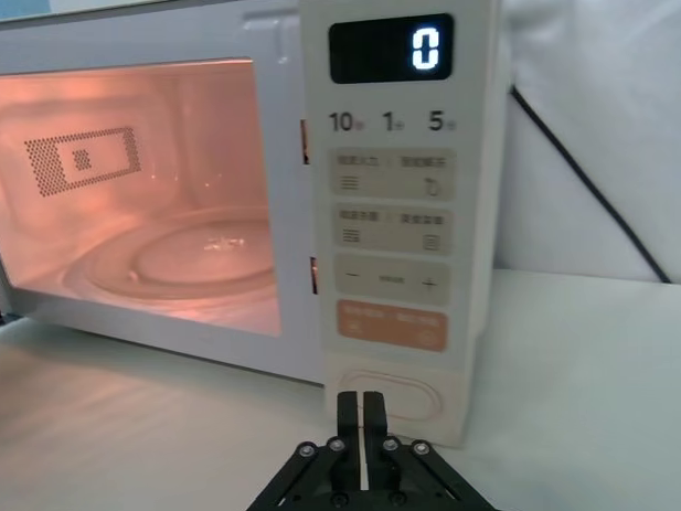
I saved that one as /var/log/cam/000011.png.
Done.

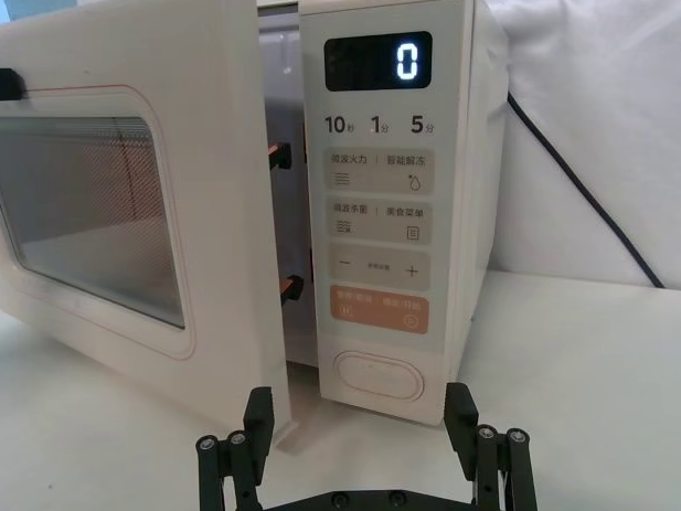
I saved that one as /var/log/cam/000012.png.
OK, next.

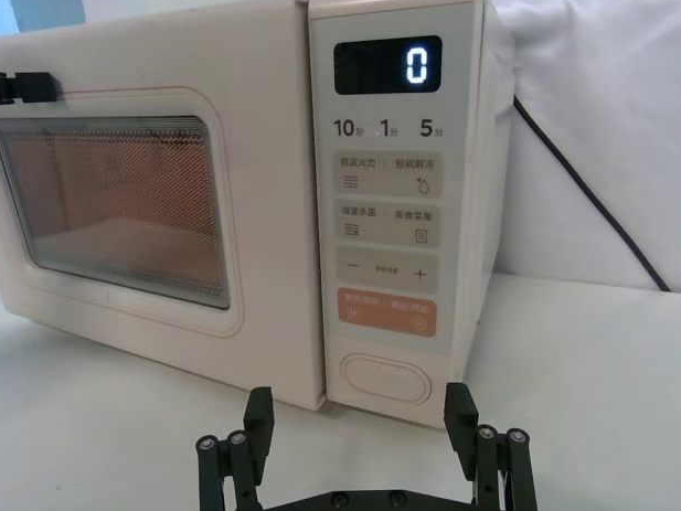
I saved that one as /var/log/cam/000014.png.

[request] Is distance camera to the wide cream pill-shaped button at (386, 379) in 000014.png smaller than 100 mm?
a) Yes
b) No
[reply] b
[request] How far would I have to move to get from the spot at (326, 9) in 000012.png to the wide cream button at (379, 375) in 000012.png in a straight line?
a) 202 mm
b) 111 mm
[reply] a
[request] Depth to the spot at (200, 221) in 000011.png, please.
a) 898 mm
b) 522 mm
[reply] b
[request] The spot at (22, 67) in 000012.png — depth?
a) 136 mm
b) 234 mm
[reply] b
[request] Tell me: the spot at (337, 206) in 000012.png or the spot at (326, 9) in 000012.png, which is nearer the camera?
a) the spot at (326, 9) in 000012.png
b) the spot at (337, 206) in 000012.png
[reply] a
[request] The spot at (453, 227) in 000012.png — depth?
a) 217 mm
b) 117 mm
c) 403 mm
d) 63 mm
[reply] a
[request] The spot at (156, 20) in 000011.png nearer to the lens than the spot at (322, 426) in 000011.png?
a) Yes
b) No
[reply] a
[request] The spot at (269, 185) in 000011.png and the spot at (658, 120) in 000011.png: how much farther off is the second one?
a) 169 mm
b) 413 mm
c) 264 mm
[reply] a
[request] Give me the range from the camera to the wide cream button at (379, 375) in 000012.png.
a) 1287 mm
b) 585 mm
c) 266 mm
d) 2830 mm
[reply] c
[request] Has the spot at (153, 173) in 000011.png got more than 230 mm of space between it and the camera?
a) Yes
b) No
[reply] a
